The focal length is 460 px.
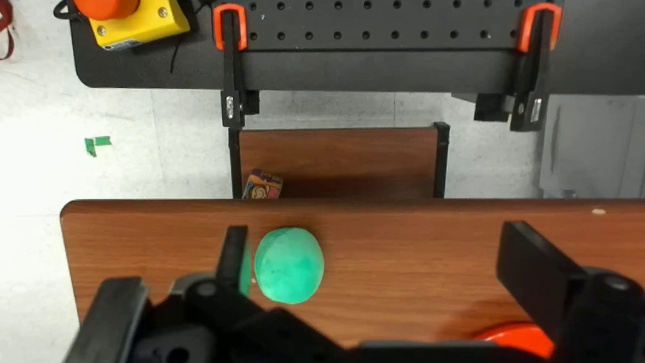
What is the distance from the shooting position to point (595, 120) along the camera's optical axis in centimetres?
93.9

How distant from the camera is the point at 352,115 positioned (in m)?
1.193

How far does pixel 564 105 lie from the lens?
106.1cm

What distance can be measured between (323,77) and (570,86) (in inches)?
8.91

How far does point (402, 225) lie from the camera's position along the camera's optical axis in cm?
43.9

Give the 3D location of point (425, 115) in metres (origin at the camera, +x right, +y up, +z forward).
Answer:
(0.260, 0.168, 1.192)

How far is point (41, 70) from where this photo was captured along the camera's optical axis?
3.823ft

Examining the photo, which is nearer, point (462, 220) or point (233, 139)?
point (462, 220)

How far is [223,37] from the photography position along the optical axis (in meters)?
0.419

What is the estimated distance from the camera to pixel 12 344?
1.415m

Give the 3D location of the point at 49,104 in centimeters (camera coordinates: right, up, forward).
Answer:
(-72.5, 20.5, 119.1)

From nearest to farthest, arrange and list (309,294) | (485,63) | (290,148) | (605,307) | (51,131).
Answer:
(605,307)
(309,294)
(485,63)
(290,148)
(51,131)

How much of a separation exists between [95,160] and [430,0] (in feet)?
3.583

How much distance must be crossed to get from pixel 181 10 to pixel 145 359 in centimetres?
38.4

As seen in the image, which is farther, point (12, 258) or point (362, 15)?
point (12, 258)

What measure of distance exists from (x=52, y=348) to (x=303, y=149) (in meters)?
1.082

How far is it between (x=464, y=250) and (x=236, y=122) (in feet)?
0.821

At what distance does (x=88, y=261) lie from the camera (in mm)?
457

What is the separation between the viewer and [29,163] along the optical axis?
1240 mm

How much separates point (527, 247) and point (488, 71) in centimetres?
32.8

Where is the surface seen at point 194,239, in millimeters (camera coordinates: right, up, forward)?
(-127, -58, 448)

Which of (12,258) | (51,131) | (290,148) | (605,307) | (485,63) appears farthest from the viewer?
(12,258)

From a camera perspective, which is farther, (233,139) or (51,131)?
(51,131)
